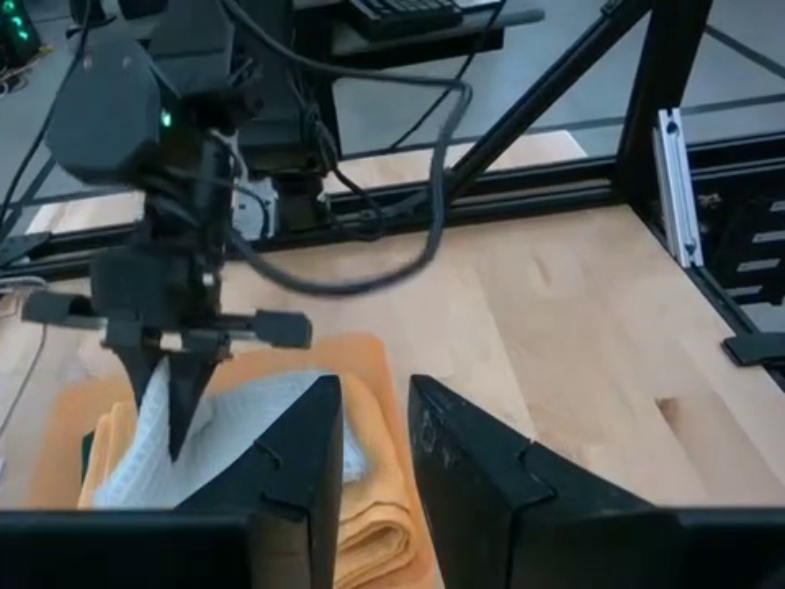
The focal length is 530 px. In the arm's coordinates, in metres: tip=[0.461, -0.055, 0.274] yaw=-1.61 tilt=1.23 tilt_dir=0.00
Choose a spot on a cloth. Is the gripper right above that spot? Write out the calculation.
Cloth: pixel (151, 481)
Where the gripper would land: below the image
Offset right in the image: about -0.133 m
Offset up in the image: about 0.097 m
Image right, in the arm's axes = (cos(yaw), sin(yaw)) = (cos(-1.61), sin(-1.61)) = (-0.039, -0.999)
Image up, in the arm's axes = (-sin(yaw), cos(yaw)) = (0.999, -0.039)
Move = offset right * image right + offset up * image up = -0.133 * (-0.039, -0.999) + 0.097 * (0.999, -0.039) = (0.102, 0.129) m
Target = tip + move = (0.461, -0.055) + (0.102, 0.129) = (0.563, 0.074) m
Length of the move = sqrt(0.102^2 + 0.129^2) = 0.164 m
Lined up (within 0.02 m)? 0.164 >= 0.02, so no
